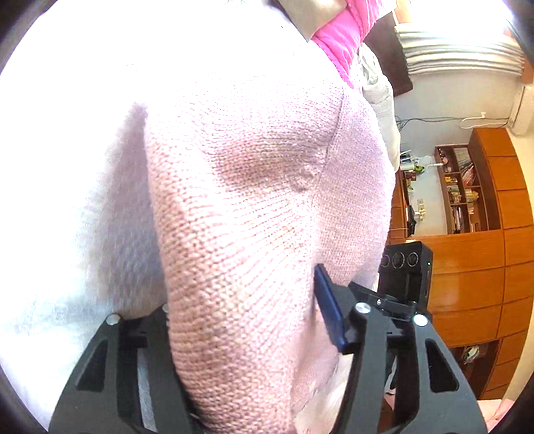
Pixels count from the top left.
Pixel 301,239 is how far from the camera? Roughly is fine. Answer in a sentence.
From where the picture was taken, pixel 301,239 is about 10 centimeters away.
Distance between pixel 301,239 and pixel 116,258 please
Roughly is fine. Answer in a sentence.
The segment joining pixel 301,239 and pixel 116,258 has a length of 9 centimeters.
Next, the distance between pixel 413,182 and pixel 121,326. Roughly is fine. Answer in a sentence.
The direct distance between pixel 413,182 and pixel 121,326 works out to 305 centimeters.
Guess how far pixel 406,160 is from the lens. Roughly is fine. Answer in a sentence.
The distance from the camera to pixel 406,160 is 203 centimeters.
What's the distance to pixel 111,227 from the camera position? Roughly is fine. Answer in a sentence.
From the lens, pixel 111,227 is about 7 centimeters away.
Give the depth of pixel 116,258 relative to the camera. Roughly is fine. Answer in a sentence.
By my estimate, pixel 116,258 is 7 centimeters from the camera.
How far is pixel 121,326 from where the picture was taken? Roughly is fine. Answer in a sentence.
The image puts pixel 121,326 at a depth of 6 centimeters.
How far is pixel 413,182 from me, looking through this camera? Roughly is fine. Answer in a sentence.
Seen from the camera, pixel 413,182 lies at a depth of 225 centimeters.
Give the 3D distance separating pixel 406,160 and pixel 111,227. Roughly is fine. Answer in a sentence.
From pixel 406,160 to pixel 111,227 it is 274 centimeters.
